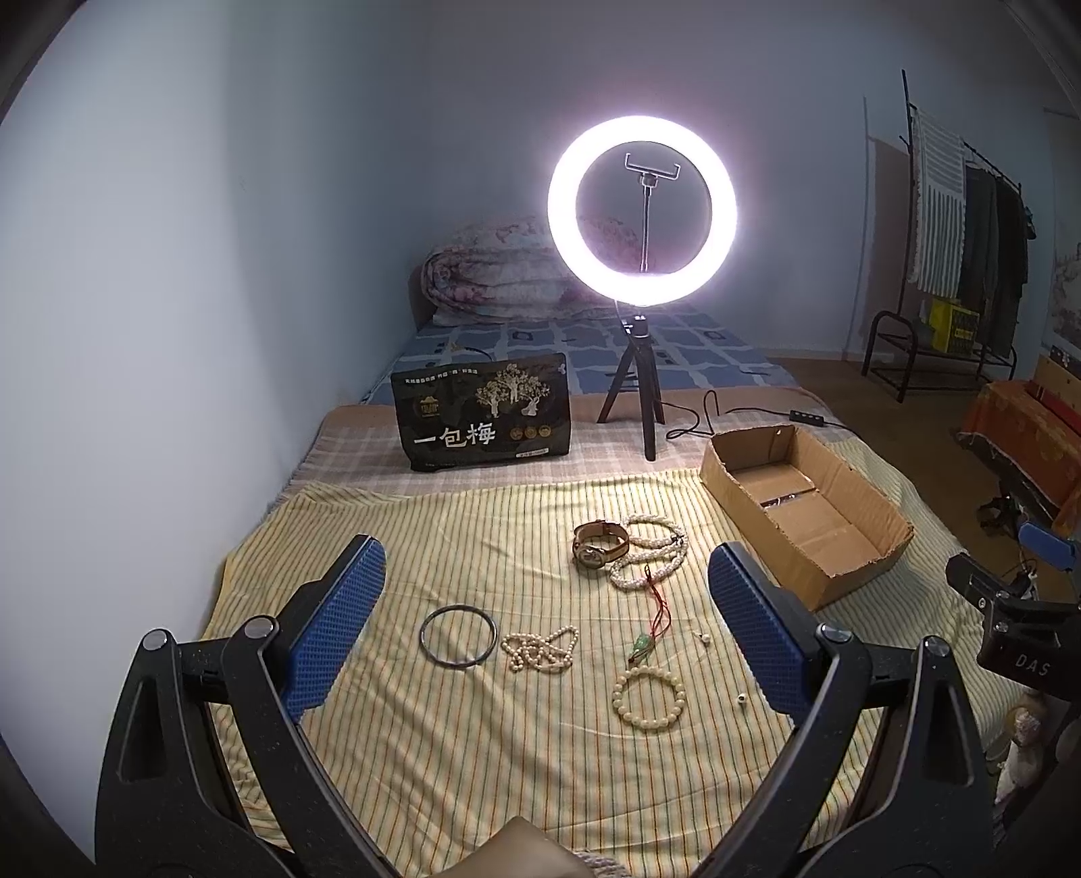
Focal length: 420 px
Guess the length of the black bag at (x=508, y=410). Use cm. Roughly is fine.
24

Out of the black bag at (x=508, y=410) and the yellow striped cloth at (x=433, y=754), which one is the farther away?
black bag

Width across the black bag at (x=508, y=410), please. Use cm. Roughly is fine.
14

